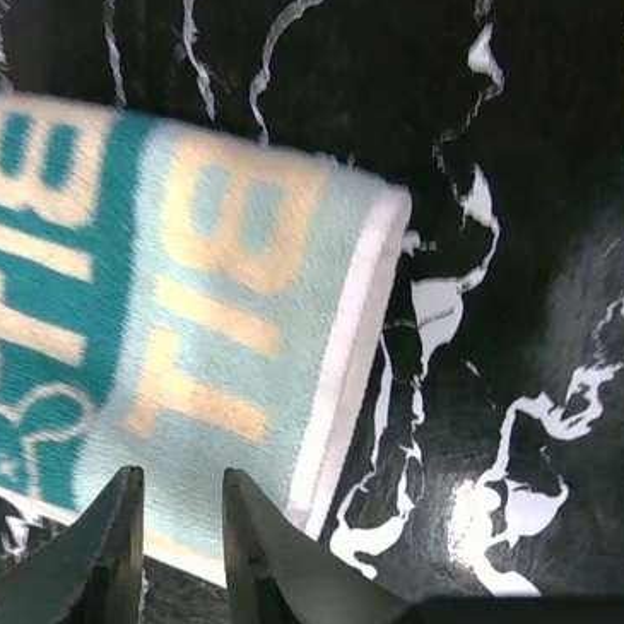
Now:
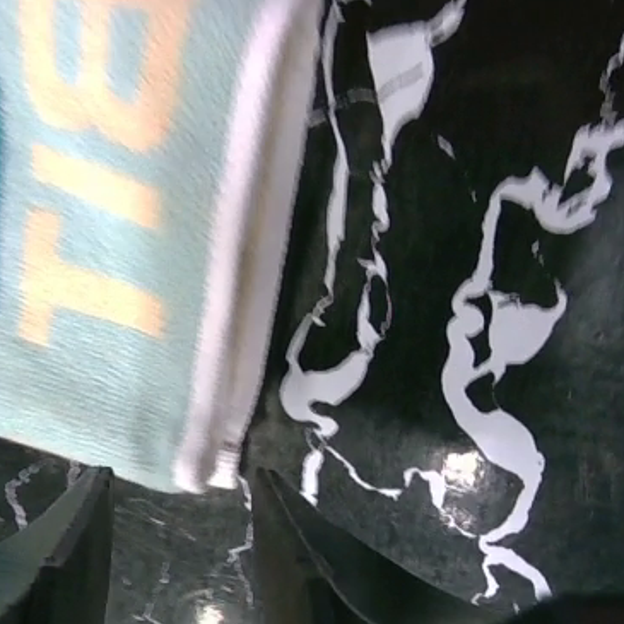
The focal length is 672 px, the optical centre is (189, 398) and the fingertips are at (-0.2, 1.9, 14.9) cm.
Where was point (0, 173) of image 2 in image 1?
[128, 296]
